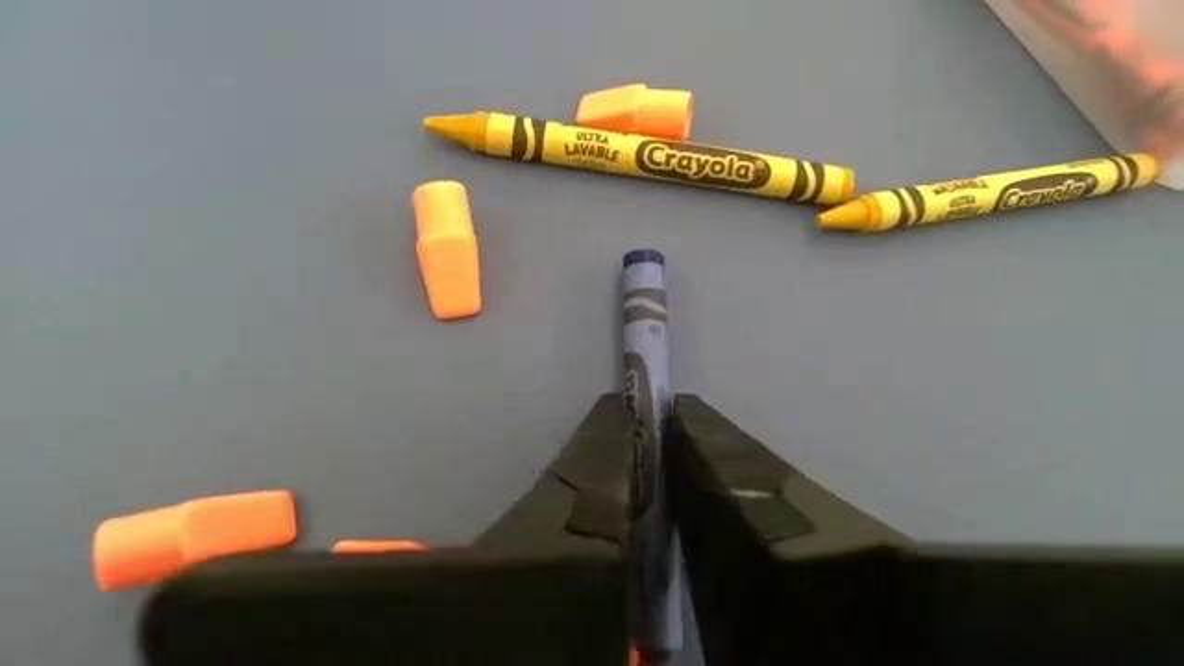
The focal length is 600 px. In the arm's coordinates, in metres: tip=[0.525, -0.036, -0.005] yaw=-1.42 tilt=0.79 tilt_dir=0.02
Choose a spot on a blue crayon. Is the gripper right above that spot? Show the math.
Blue crayon: at (646, 324)
Going straight down, the gripper lands at: (649, 433)
Gap right in the picture ≈ -0.003 m
Gap up in the picture ≈ 0.017 m
Picture right, in the arm's axes = (cos(yaw), sin(yaw)) = (cos(-1.42), sin(-1.42)) = (0.150, -0.989)
Picture up, in the arm's axes = (-sin(yaw), cos(yaw)) = (0.989, 0.150)
Move = gap right × picture right + gap up × picture up = -0.003 × (0.150, -0.989) + 0.017 × (0.989, 0.150) = (0.016, 0.006) m
Goal = tip + move = (0.525, -0.036) + (0.016, 0.006) = (0.541, -0.030) m
Length of the move = √(0.016² + 0.006²) = 0.017 m
Lined up (within 0.02 m)? 0.017 < 0.02, so yes
